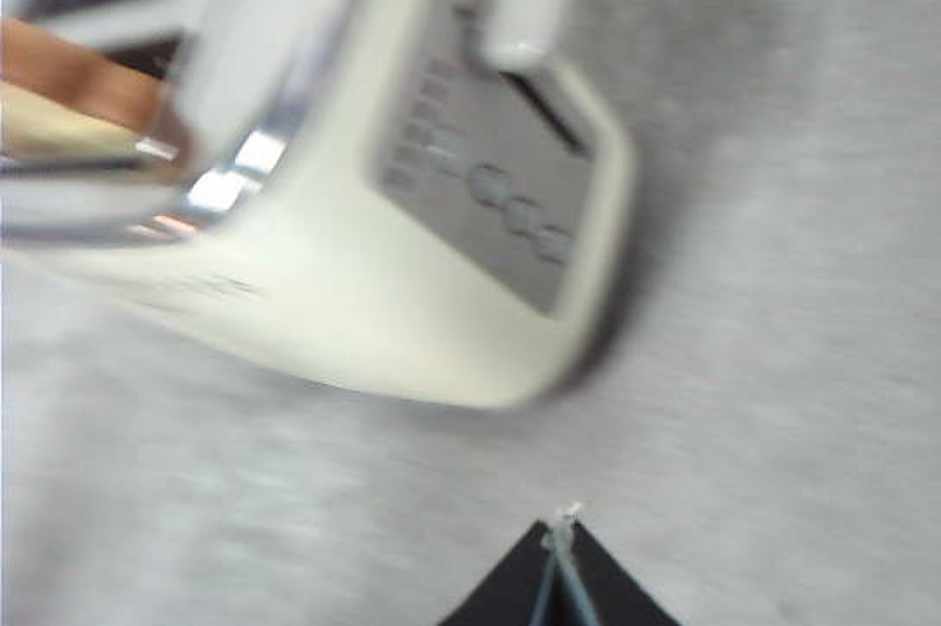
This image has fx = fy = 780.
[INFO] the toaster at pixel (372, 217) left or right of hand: left
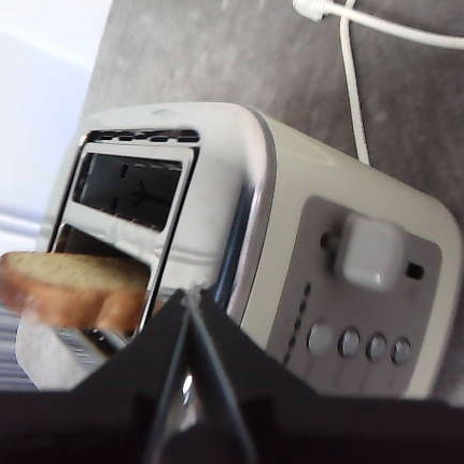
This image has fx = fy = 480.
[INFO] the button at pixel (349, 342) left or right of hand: right
